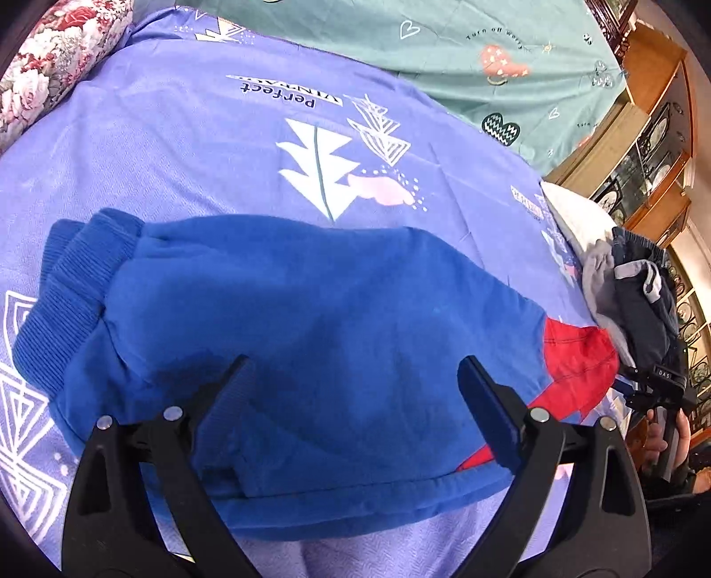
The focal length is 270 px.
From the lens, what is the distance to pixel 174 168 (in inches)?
6.91

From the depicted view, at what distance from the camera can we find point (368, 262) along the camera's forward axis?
17.6cm

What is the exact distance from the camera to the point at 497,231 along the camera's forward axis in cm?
37.9

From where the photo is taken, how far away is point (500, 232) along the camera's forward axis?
1.254 feet

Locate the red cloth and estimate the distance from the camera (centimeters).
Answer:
(577, 356), 28.2 centimeters

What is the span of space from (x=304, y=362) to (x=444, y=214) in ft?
0.873

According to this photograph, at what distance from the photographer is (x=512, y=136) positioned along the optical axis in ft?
2.148

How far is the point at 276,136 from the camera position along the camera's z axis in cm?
25.2

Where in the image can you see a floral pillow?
[49, 62]

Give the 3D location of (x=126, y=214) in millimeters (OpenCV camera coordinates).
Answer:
(-119, -36, 102)

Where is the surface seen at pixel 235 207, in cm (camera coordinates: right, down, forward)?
(-8.9, -5.7, 18.5)

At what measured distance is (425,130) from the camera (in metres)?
0.433

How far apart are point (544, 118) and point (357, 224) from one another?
32.70 inches

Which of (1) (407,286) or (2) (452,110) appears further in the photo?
(2) (452,110)

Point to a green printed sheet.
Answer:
(444, 54)

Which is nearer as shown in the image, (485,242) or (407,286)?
(407,286)

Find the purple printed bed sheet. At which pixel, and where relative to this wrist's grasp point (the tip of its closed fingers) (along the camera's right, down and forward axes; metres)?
(186,147), offset (-0.154, -0.159, 0.062)

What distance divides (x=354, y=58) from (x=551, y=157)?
757 mm

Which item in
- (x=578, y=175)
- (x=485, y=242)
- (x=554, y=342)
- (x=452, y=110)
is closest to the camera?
(x=554, y=342)

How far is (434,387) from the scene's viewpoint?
15.7cm

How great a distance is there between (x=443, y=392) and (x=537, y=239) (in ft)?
1.633
